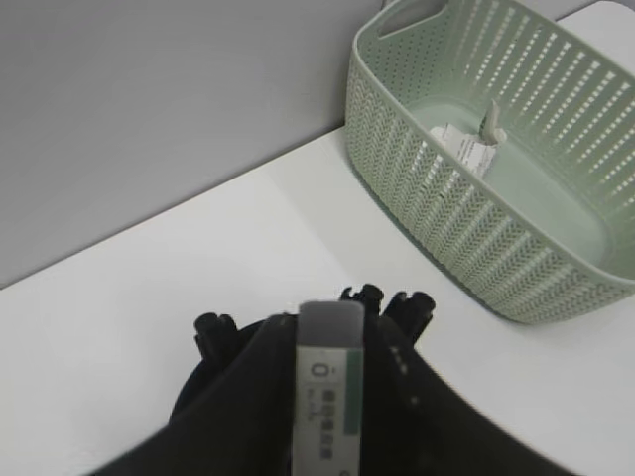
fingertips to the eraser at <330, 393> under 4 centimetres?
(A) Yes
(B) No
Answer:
A
